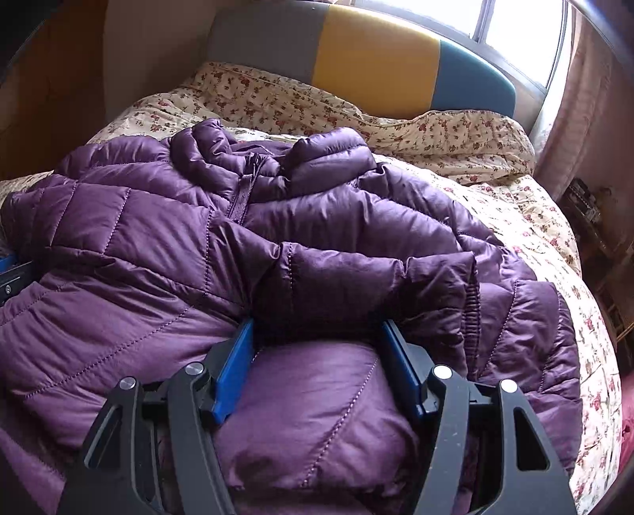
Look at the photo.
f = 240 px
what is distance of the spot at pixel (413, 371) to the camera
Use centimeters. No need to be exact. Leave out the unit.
7

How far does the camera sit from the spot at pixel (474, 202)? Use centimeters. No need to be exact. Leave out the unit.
39

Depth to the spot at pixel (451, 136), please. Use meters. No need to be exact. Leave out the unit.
0.62

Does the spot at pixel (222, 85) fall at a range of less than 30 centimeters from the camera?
no

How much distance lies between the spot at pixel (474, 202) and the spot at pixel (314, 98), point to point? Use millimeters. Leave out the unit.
493

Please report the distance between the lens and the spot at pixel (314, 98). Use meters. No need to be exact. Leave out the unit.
0.56

